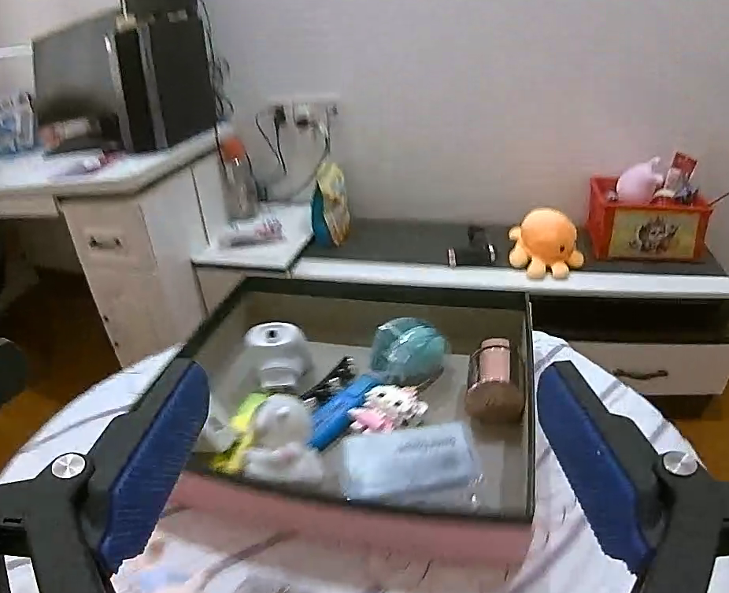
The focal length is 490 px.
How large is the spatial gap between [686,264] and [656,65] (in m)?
0.561

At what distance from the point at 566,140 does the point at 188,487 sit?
131.2 cm

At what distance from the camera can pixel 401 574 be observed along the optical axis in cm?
26.4

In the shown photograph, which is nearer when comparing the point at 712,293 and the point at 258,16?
the point at 712,293

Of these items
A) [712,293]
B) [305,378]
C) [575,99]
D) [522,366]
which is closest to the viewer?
[522,366]

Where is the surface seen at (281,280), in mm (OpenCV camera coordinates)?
(-82, -15, 478)

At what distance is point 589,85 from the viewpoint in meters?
1.155

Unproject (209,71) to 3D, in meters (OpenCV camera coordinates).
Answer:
(-0.482, -0.677, 1.319)

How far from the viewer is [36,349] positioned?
66.76 inches

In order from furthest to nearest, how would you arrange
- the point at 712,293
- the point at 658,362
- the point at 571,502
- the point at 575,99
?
the point at 575,99, the point at 658,362, the point at 712,293, the point at 571,502

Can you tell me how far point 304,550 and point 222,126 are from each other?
1425mm

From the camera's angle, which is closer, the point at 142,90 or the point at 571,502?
the point at 571,502

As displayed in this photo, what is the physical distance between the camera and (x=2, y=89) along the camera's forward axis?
167.7cm

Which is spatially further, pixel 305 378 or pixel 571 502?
pixel 305 378

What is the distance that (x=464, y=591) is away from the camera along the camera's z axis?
0.248m

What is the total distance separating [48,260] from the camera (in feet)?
7.037

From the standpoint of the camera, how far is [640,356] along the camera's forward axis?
3.578 ft

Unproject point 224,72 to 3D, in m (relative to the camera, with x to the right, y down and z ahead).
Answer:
(-0.453, -0.705, 1.393)

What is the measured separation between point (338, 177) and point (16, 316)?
1758 mm

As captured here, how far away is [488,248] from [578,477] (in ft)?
3.830

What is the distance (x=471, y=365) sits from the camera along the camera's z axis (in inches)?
15.01

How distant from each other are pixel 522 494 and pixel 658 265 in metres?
1.088

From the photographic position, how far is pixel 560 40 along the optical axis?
3.650 feet
